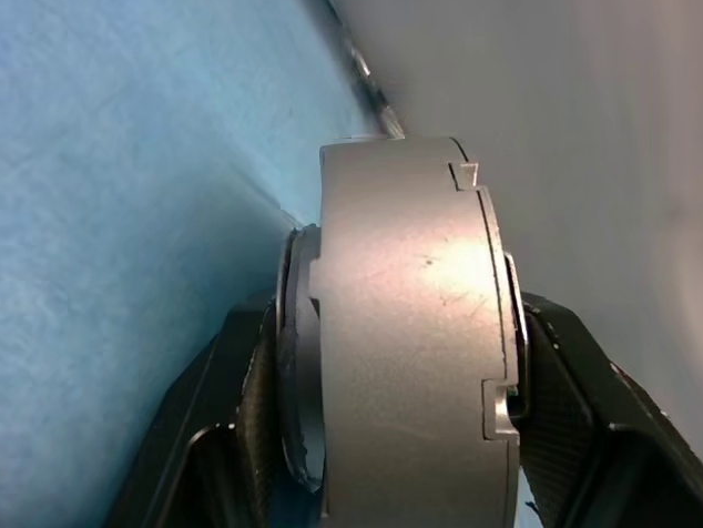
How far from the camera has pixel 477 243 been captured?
7.3 centimetres

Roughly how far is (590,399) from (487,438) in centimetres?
1.6

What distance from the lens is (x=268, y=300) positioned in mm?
88

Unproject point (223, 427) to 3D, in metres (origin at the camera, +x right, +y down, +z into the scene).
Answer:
(-0.018, 0.023, 0.060)

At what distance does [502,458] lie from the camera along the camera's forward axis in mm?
65

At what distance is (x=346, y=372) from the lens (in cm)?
6.5

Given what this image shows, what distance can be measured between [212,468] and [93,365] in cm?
2.5

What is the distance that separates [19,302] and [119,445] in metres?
0.026

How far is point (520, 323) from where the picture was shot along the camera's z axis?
75mm

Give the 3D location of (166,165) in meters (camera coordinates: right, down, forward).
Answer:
(-0.040, -0.021, 0.093)

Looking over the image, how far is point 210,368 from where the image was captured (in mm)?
71

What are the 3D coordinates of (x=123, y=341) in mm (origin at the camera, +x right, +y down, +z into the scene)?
(-38, 13, 72)

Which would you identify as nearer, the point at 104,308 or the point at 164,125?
the point at 104,308

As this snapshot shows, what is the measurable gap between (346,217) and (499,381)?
3.6cm

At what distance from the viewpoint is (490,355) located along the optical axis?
65 millimetres

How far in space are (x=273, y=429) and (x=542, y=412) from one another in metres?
0.046

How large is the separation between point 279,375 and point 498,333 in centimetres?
3.7

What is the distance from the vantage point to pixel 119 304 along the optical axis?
0.073 m

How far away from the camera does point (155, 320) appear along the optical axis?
0.254ft

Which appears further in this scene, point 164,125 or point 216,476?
point 164,125
